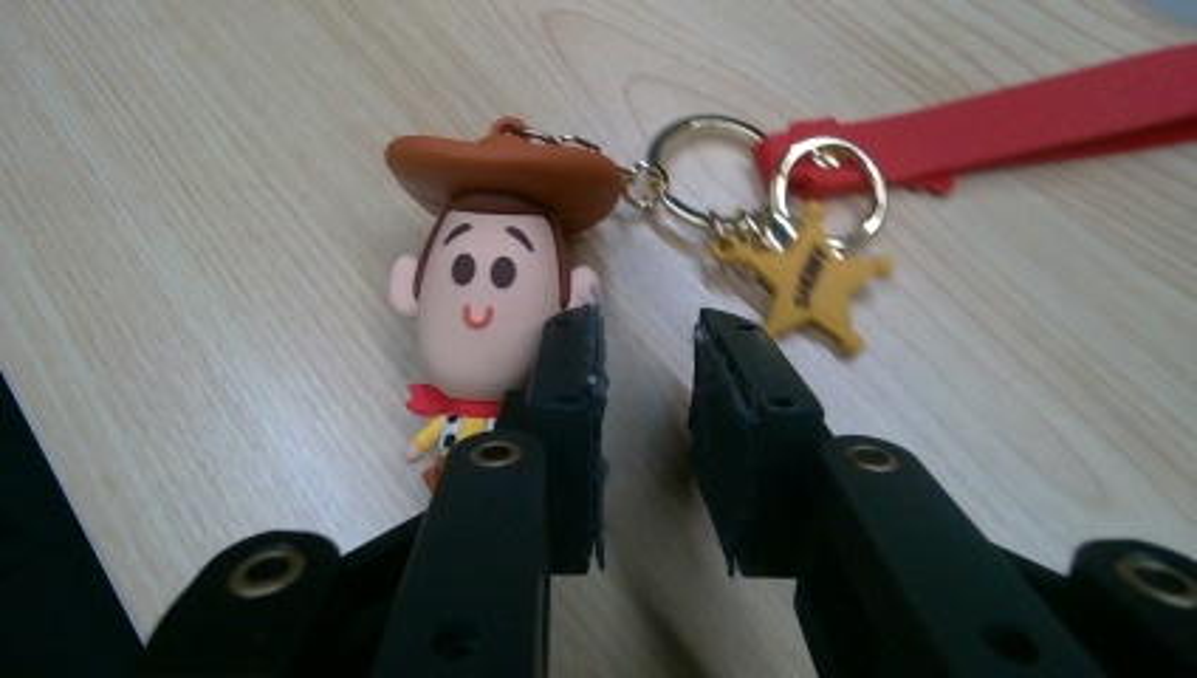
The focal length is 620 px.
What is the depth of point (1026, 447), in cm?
10.9
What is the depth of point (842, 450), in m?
0.069
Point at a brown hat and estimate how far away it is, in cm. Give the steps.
Location: (563, 176)
Opposite edges: (387, 153), (622, 188)
Size in the image = √((622 - 387)² + (188 - 153)²) = 238 px
Real size ≈ 3.4 cm
Distance from the camera = focal length × real size / size in the image = 620 × 3.4 / 238 = 8.9 cm
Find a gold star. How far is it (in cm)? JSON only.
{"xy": [811, 281], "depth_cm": 11.6}
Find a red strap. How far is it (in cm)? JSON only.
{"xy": [1116, 105], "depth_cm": 12.5}
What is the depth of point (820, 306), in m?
0.115
